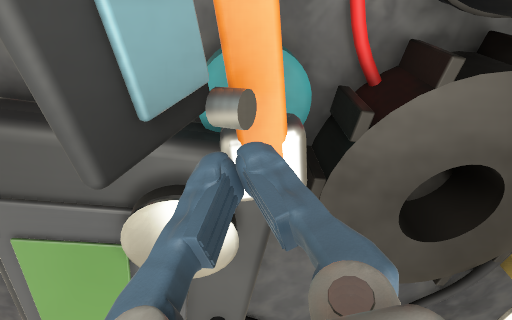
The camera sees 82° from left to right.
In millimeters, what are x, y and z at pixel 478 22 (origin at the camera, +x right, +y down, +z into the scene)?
(192, -119, 253)

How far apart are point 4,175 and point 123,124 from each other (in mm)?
232

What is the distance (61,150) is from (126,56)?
198mm

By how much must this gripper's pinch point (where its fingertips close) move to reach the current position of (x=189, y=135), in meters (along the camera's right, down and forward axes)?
(-0.050, -0.024, 0.127)

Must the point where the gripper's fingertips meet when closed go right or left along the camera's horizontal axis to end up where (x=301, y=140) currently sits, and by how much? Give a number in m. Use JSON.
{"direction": "right", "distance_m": 0.032}

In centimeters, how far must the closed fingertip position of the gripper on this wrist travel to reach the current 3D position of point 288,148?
4.9

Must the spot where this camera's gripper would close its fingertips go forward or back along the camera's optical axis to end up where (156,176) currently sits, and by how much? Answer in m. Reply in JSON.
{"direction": "forward", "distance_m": 0.127}

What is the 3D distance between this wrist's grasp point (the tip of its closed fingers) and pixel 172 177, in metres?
0.145

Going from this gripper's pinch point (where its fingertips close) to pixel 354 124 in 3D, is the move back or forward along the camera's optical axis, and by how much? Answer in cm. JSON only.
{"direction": "forward", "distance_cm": 11.1}

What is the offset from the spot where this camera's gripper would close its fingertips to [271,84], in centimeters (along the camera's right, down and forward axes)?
(1.4, -4.0, 2.0)

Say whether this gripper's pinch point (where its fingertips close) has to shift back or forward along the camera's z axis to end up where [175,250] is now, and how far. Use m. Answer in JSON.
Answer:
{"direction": "back", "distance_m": 0.036}

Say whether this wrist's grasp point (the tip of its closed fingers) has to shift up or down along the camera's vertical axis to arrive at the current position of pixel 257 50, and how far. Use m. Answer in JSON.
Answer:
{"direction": "up", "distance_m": 0.053}

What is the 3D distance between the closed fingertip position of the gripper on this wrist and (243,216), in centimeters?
16.9

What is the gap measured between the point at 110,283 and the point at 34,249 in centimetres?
7.8

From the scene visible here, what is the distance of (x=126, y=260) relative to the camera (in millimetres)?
286

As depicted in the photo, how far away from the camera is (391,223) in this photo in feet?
0.952

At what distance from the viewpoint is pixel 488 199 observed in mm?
299

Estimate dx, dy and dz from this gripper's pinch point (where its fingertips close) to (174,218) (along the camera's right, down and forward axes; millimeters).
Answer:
(-20, 17, -24)

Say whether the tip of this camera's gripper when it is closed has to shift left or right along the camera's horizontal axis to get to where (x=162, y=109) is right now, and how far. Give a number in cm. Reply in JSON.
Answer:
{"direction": "left", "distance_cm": 2.1}

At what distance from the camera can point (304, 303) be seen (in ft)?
1.563
